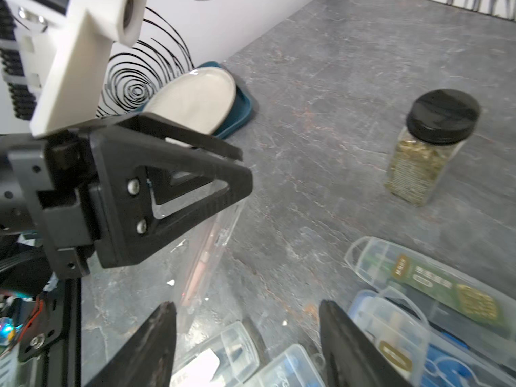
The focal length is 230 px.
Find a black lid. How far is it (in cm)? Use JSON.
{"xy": [445, 112], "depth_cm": 16.6}
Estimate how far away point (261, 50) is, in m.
0.479
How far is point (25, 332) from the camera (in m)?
0.303
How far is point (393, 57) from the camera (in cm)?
35.2
